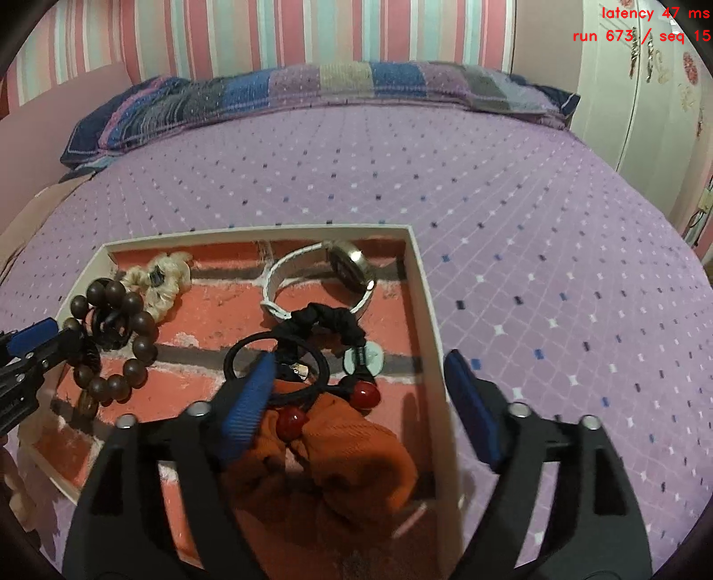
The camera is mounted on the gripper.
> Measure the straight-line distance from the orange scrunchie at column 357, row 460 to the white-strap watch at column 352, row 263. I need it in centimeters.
11.9
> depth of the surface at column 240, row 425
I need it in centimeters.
7.1
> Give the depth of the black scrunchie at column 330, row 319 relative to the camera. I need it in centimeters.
15.4
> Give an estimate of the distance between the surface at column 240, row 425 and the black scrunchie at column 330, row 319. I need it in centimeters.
8.8
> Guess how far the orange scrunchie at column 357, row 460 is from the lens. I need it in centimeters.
8.1
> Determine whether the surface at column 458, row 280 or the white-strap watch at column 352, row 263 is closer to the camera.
white-strap watch at column 352, row 263
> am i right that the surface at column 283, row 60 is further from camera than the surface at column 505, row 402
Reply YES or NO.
YES
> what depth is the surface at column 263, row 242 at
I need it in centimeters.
21.9
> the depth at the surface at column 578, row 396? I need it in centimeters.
13.5
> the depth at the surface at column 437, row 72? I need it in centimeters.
69.0
